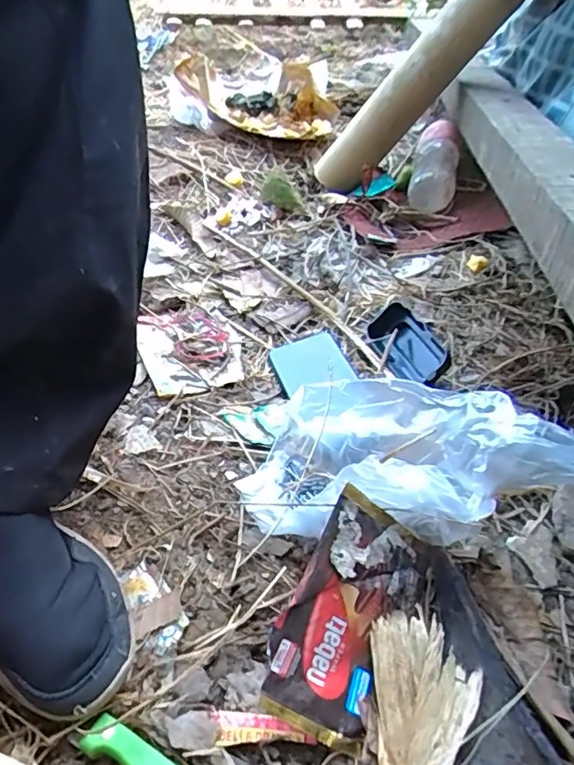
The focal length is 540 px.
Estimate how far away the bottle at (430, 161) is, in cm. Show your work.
Endpoints: (441, 118), (428, 215)
True size ≈ 15.1 cm
Size in pixels = sqrt((441 - 428)^2 + (215 - 118)^2) = 98 px
Distance = focal length * true size / size in pixels = 540 * 15.1 / 98 = 83.2 cm
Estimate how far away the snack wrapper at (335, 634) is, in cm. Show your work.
Endpoints: (392, 519), (295, 727)
True size ≈ 15.3 cm
Size in pixels = sqrt((392 - 295)^2 + (727 - 519)^2) = 230 px
Distance = focal length * true size / size in pixels = 540 * 15.3 / 230 = 35.9 cm
